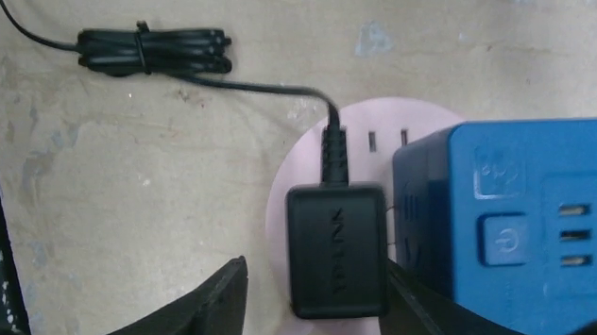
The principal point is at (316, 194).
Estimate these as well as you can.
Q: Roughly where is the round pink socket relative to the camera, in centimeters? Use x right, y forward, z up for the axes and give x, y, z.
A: (3.1, 18.7, 3.3)
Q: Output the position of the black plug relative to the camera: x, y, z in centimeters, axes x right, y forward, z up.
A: (0.5, 11.9, -0.5)
